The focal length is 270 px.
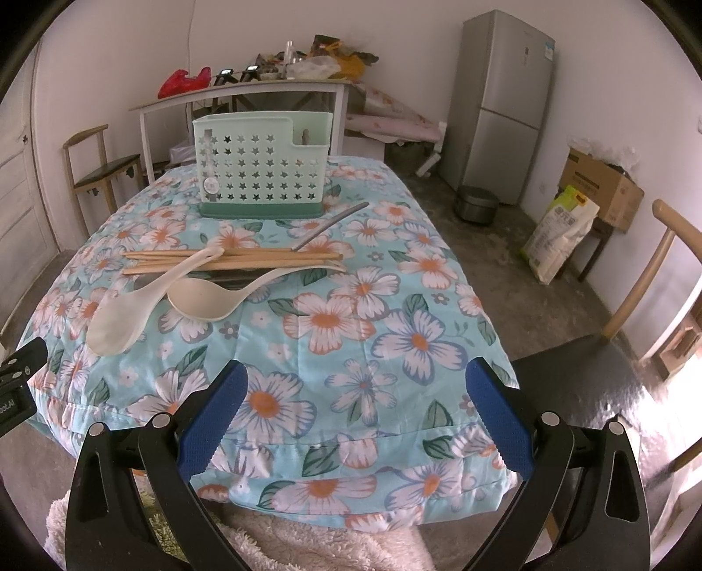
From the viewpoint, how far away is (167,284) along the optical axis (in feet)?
0.640

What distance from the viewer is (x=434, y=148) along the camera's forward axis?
194.3 centimetres

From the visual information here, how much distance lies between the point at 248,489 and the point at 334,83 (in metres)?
1.240

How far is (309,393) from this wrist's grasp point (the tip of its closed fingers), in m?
0.057

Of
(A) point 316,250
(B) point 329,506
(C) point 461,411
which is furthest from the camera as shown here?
(A) point 316,250

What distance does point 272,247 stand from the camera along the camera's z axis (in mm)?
280

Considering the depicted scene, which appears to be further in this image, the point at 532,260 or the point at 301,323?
the point at 532,260

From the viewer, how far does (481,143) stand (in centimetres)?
159.3

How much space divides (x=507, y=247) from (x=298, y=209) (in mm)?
1433

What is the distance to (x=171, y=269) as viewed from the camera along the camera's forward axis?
8.11 inches

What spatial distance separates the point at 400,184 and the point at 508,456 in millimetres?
496

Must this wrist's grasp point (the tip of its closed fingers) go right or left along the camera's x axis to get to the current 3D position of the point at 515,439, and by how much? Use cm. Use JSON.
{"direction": "right", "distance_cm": 4.4}

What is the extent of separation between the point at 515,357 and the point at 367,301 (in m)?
0.833

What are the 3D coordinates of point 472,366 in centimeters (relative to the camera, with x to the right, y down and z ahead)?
(4.4, 3.0, 9.4)

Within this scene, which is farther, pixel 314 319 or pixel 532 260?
pixel 532 260

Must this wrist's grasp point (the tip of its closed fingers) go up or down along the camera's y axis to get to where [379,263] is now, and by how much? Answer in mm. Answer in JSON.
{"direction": "up", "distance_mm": 62}

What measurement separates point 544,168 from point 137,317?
2362 mm

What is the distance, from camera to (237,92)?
87.3 cm

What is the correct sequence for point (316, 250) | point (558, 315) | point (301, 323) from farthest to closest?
point (558, 315) > point (316, 250) > point (301, 323)

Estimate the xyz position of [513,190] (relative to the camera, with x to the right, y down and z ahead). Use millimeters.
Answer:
(1258, -795, 1835)

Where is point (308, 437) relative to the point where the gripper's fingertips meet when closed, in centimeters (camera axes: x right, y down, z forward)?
(-3.1, 5.2, 1.2)

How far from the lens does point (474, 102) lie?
4.863 ft

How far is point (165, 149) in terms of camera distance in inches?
63.62

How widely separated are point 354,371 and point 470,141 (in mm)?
2003

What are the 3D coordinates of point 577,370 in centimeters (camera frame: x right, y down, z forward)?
(30.0, 11.3, 26.7)

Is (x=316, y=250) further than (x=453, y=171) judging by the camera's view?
No

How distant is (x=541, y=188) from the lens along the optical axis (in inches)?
65.15
